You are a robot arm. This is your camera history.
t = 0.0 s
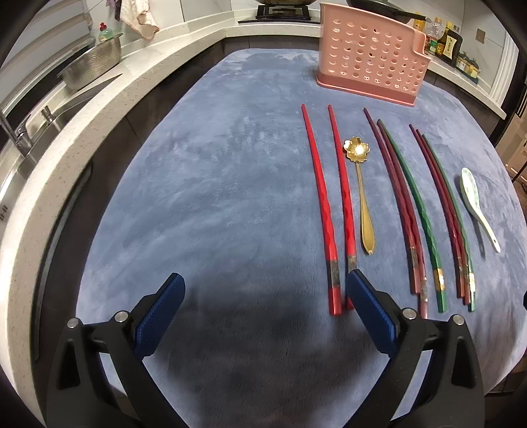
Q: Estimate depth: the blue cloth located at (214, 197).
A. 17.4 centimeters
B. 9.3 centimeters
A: A.
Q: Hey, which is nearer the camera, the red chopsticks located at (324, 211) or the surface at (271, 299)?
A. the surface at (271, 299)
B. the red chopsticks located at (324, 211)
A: A.
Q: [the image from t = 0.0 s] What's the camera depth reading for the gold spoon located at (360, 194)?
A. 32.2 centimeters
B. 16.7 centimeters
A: B.
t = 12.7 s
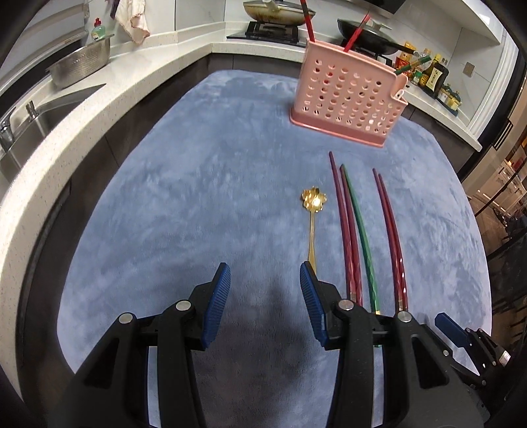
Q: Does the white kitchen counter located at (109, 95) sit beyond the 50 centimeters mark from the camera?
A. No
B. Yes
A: A.
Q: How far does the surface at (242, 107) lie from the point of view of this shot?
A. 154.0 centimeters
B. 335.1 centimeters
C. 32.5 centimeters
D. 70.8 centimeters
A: C.
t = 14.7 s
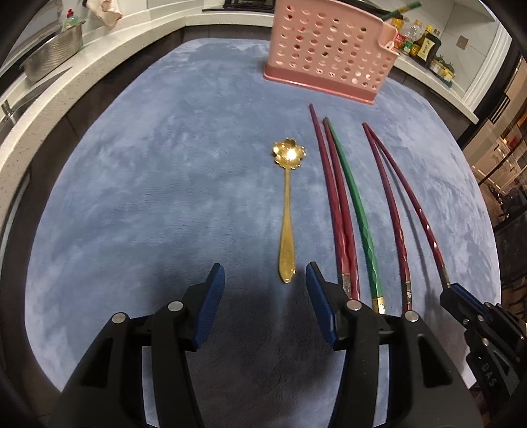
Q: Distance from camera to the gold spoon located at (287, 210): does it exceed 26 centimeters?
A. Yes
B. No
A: B.
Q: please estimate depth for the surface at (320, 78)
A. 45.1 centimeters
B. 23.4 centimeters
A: B.
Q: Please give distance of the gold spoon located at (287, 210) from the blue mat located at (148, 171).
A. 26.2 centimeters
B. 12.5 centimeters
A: B.
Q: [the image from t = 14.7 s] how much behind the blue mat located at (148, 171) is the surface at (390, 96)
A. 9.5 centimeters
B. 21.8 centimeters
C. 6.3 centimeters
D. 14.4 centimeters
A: D.
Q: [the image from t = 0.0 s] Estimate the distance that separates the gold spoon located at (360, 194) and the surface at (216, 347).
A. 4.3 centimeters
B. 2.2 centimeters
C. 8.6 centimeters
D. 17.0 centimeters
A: D.
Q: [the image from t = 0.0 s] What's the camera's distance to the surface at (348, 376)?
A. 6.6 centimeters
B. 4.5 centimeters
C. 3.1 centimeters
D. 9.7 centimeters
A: D.
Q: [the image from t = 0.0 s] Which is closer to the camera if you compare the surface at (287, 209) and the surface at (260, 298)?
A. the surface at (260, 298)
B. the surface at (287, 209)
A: A.
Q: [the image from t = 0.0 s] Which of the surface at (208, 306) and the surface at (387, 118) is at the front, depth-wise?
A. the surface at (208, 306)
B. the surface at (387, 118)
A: A.
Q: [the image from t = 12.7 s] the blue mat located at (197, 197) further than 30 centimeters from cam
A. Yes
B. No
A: B.
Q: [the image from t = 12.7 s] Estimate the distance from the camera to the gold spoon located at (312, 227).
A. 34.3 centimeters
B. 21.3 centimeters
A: B.
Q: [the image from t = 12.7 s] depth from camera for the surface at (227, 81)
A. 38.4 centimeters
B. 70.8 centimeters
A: A.
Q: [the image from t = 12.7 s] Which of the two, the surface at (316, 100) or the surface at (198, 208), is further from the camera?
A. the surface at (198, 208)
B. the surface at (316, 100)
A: B.
